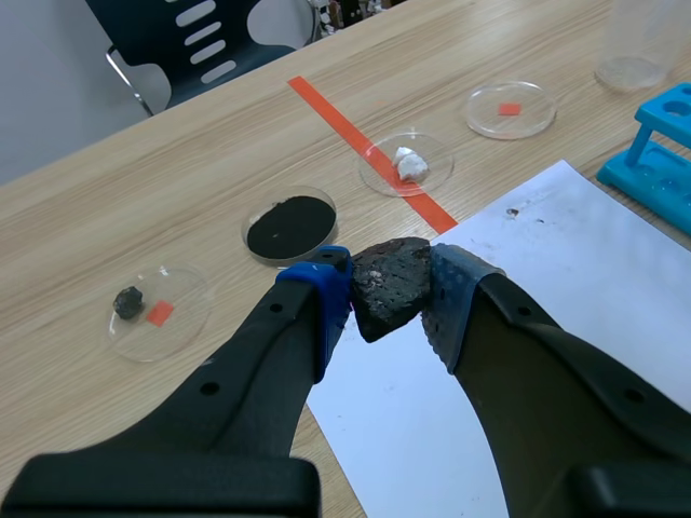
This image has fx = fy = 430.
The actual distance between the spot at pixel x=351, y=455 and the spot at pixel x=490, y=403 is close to 18.4 centimeters.
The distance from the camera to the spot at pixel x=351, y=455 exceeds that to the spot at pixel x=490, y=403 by 16.0 centimeters.
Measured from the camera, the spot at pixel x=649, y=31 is 38.8 centimeters away.
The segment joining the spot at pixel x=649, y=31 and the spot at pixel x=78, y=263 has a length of 58.0 centimeters.
